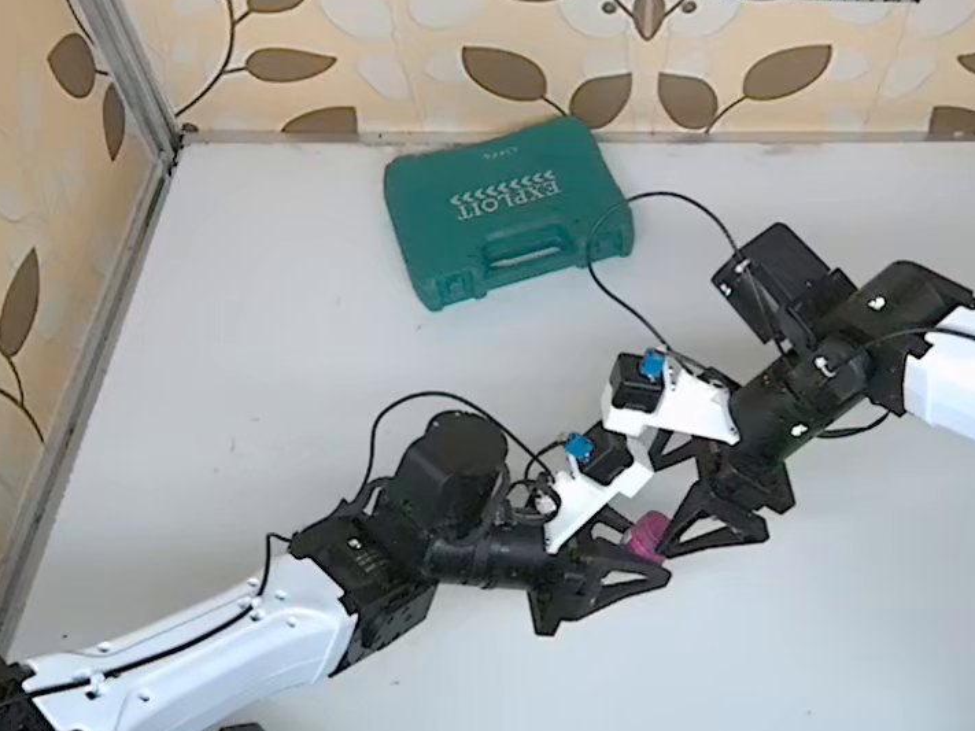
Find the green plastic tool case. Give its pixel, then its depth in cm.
(494, 211), 109.6 cm
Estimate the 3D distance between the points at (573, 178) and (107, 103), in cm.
54.6
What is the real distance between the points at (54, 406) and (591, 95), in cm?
68.4
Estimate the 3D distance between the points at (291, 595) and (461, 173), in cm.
63.3
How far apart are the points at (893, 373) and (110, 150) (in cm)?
96.4
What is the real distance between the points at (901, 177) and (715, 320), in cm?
60.7
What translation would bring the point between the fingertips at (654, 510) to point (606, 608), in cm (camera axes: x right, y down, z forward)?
-3.6, 6.4, -2.2
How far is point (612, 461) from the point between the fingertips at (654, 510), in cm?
10.2
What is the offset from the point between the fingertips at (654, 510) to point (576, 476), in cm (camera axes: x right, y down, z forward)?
-5.8, -4.3, -7.5
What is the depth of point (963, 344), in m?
0.557
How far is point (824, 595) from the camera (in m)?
0.870
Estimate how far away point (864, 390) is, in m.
0.598
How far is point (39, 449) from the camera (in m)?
1.022
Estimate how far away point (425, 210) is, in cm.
111.5
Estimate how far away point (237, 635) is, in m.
0.531
